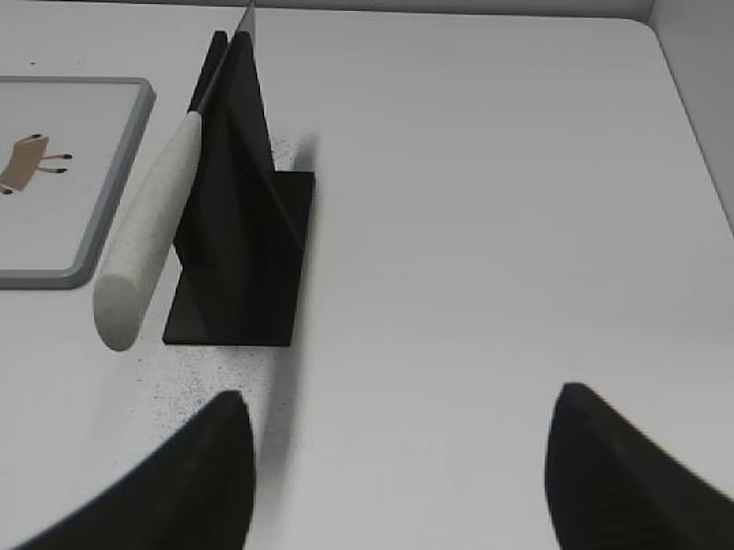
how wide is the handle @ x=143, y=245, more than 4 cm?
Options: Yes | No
No
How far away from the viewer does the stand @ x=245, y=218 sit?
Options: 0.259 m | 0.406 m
0.406 m
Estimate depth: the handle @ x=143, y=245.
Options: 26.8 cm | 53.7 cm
26.8 cm
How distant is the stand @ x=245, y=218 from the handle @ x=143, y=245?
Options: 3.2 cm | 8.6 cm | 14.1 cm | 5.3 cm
14.1 cm
